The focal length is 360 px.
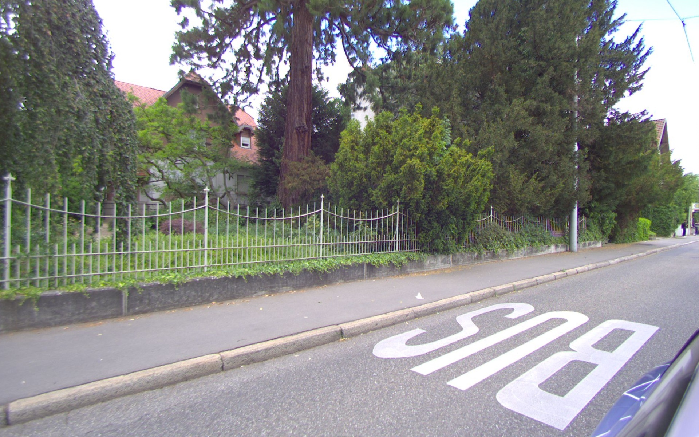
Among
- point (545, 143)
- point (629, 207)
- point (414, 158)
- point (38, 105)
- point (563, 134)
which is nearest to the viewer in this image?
point (38, 105)

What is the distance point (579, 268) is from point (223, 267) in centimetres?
987

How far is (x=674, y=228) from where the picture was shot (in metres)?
32.4

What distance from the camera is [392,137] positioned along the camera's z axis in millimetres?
9890

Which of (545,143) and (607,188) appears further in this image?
(607,188)

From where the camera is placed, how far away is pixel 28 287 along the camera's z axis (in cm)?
422

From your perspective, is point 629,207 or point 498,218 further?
point 629,207

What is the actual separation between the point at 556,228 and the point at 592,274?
5.20 metres

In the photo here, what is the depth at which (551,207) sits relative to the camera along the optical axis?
1341cm

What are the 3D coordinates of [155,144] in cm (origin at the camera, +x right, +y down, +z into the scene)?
(-1208, -427, 2308)

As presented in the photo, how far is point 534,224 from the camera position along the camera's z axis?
1338 centimetres

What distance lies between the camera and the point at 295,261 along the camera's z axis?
21.8 feet

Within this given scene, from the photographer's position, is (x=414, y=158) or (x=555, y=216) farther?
(x=555, y=216)

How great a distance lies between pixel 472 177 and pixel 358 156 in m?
3.21

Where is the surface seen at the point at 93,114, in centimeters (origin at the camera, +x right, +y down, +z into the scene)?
(-415, -159, 597)

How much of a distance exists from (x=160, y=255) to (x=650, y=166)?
976 inches

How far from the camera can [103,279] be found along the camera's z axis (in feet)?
16.8

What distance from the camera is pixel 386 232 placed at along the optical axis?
919cm

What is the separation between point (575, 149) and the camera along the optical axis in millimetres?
15109

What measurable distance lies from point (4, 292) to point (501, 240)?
1169 cm

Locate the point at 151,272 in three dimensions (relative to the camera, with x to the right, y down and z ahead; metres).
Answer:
(-3.12, 0.91, 5.84)

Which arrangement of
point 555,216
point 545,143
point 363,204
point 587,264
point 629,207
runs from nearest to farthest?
point 363,204, point 587,264, point 545,143, point 555,216, point 629,207

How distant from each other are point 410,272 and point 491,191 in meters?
5.30
